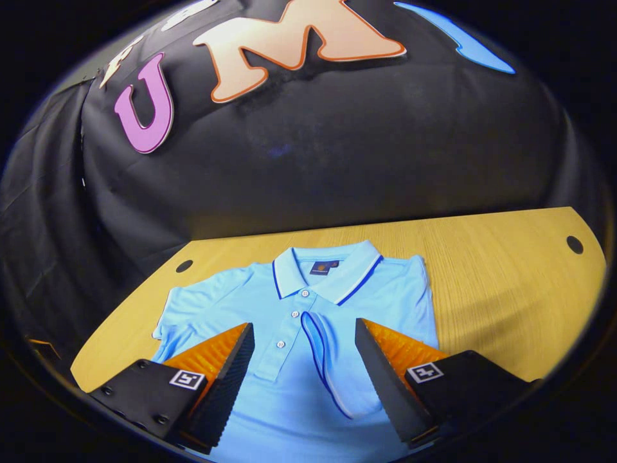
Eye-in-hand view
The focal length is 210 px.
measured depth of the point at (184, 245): 56.0 cm
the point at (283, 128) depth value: 29.9 cm
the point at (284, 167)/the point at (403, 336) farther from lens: the point at (284, 167)
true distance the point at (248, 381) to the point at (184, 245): 53.7 cm
